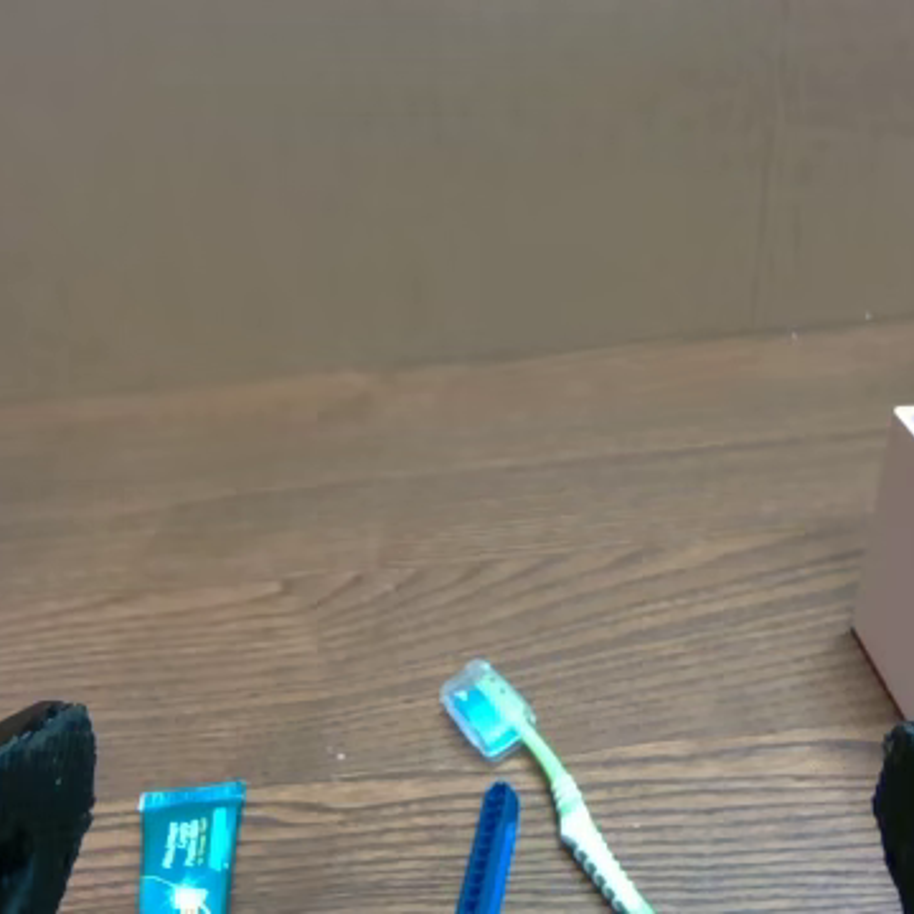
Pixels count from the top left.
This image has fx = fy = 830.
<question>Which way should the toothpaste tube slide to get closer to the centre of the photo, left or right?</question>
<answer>Right</answer>
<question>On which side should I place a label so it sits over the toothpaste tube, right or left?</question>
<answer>Left</answer>
